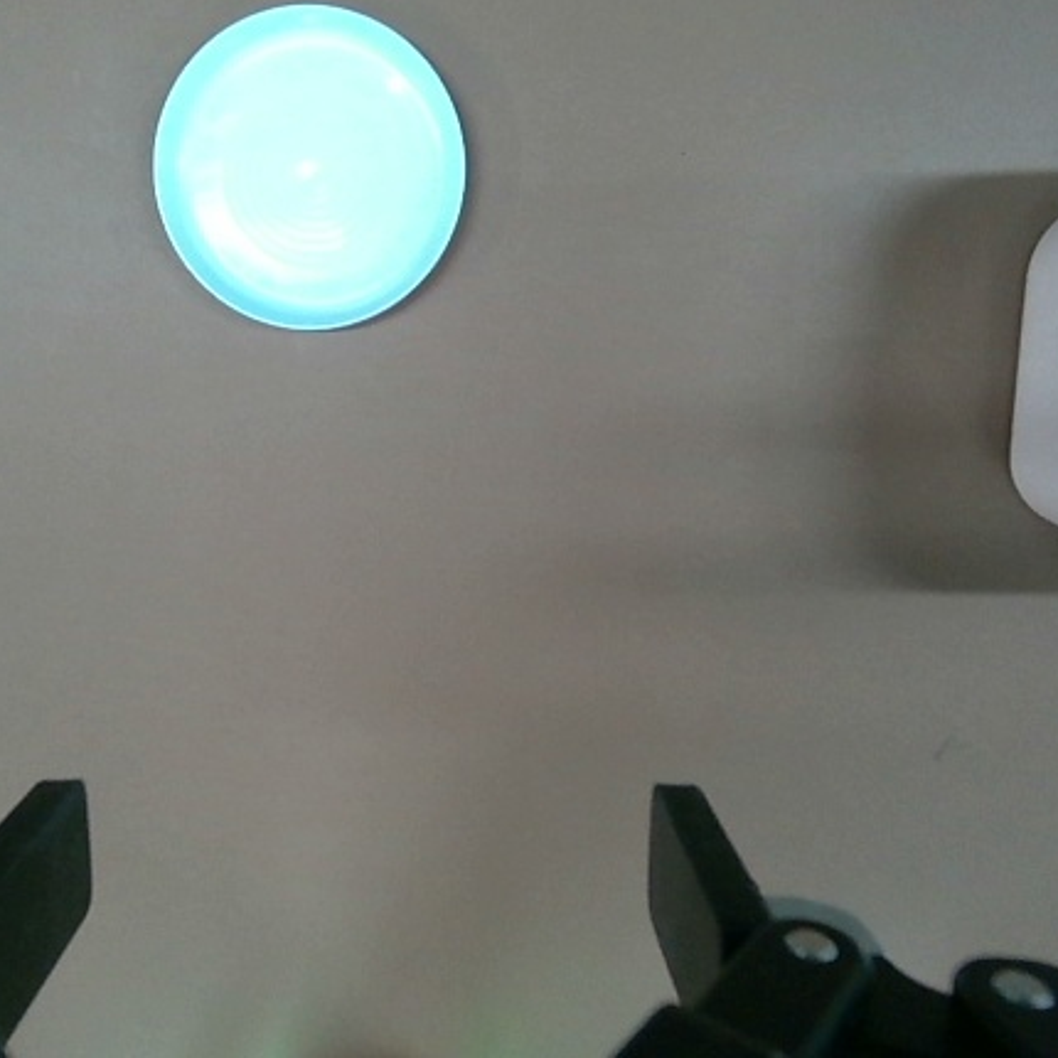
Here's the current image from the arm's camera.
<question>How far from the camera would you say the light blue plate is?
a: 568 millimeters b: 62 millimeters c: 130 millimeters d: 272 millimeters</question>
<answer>a</answer>
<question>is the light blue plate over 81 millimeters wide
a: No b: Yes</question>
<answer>b</answer>
